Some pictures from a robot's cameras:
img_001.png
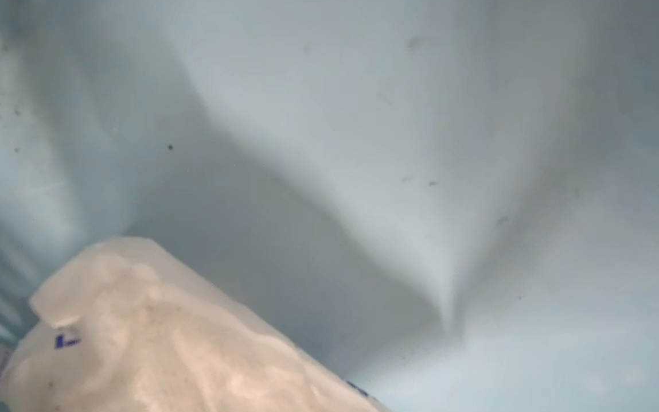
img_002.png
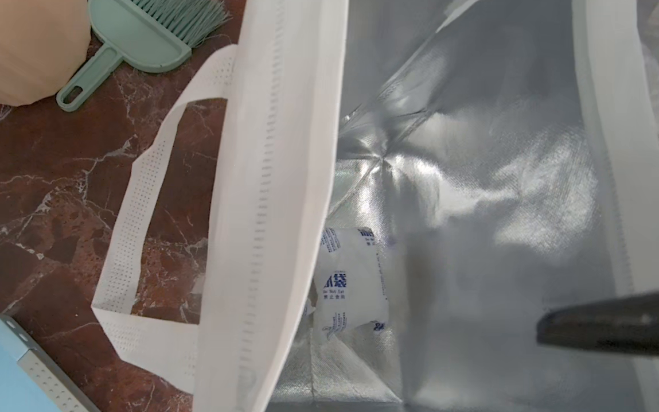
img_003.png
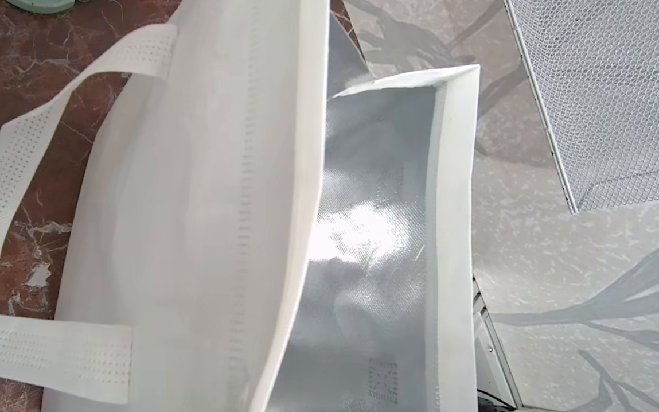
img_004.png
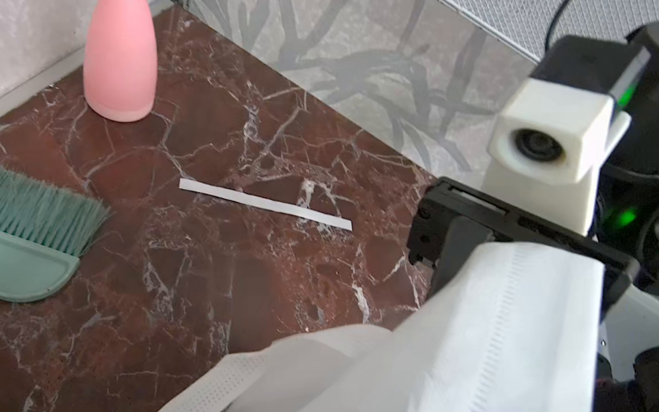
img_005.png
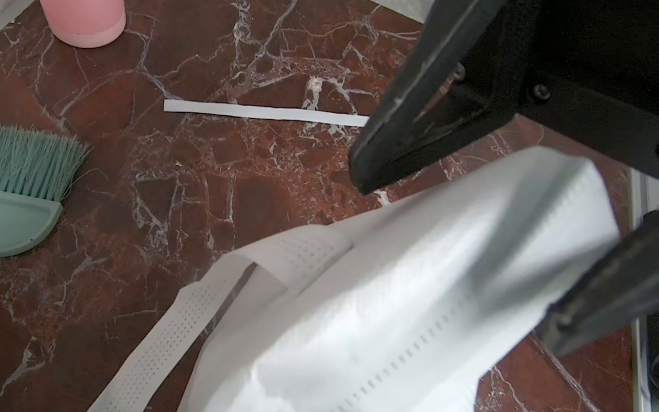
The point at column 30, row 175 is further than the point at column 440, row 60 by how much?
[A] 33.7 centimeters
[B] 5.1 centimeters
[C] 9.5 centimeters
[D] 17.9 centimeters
D
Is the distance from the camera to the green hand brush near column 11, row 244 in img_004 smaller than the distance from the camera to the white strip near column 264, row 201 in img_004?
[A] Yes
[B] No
A
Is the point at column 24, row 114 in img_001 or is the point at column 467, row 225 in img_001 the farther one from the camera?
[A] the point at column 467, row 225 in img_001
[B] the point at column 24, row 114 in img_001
A
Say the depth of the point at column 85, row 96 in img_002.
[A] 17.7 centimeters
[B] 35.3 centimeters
B
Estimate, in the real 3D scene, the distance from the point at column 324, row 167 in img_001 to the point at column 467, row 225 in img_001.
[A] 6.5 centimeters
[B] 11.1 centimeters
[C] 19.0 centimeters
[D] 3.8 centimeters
D
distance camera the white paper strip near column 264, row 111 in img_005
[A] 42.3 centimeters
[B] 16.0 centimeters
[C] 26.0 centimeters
A
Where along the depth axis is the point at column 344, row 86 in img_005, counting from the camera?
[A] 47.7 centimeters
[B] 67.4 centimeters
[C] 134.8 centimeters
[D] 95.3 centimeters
A
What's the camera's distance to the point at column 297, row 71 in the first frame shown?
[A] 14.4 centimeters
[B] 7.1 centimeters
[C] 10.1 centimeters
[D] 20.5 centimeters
B
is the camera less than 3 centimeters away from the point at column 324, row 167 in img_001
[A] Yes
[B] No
B
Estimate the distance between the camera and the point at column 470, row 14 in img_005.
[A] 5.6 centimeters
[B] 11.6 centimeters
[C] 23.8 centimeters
B
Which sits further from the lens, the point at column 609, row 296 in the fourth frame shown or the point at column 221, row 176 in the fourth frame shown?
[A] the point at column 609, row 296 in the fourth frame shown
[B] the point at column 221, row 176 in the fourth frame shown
B
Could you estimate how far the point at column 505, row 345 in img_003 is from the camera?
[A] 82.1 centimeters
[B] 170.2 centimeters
A
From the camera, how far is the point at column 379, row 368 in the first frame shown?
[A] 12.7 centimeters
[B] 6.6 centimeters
A
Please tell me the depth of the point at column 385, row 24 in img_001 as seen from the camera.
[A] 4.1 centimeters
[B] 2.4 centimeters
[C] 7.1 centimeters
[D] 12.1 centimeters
C
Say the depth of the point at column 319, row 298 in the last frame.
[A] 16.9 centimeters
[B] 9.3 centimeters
B
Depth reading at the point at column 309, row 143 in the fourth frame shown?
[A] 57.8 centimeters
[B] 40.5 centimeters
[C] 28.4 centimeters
A
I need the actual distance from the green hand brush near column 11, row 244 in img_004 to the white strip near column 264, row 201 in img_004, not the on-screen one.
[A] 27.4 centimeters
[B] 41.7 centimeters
A
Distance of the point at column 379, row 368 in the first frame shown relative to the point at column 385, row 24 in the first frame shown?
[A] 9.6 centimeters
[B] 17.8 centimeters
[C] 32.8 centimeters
A
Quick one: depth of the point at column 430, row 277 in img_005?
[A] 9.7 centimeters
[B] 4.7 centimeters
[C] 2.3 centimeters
A
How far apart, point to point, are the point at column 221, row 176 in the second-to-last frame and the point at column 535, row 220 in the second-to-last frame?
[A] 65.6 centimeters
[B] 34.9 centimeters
B
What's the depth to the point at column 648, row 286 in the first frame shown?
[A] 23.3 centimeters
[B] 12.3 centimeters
B
